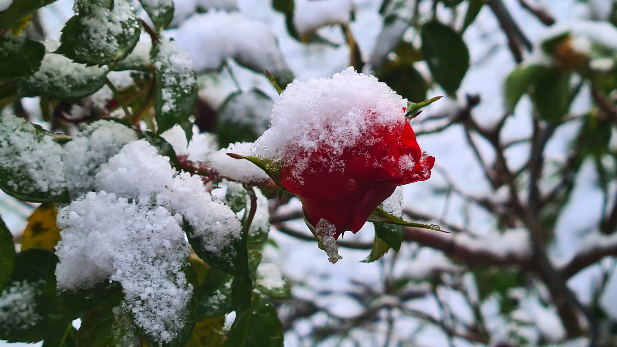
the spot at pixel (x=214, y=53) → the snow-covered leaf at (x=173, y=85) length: 7.6 centimeters
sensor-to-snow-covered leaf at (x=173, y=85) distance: 16.3 centimeters
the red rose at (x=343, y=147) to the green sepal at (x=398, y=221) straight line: 2.7 centimeters
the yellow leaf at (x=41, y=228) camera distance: 18.1 centimeters
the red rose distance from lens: 12.7 centimeters
